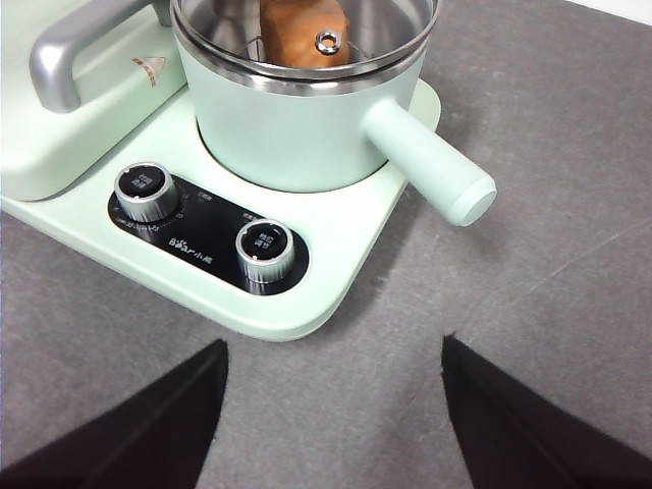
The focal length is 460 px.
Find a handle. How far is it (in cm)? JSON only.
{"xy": [428, 164], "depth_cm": 24.7}
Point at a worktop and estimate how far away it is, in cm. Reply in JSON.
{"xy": [571, 256], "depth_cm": 36.5}
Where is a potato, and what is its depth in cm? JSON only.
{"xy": [304, 31], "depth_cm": 28.3}
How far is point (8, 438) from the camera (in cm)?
26.4
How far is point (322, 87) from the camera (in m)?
0.24
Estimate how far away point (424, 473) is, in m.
0.27
